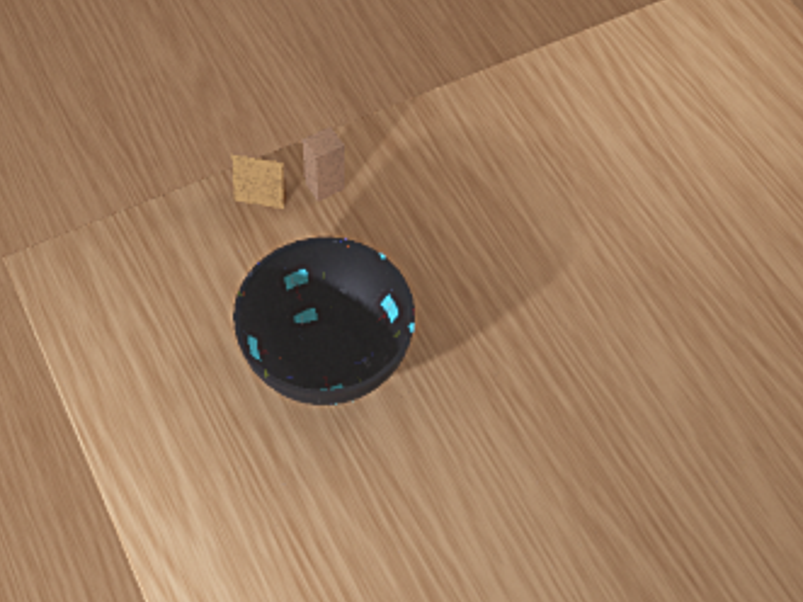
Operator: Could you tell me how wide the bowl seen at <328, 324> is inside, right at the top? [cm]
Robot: 15cm
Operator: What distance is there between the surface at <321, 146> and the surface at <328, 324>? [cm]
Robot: 17cm
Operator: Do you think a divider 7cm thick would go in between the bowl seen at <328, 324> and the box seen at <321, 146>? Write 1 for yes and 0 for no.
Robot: 1
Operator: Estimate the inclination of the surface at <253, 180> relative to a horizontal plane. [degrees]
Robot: 76°
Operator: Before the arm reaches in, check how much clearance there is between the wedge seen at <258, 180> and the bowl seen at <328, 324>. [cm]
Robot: 11cm
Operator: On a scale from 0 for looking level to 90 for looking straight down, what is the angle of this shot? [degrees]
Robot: 59°
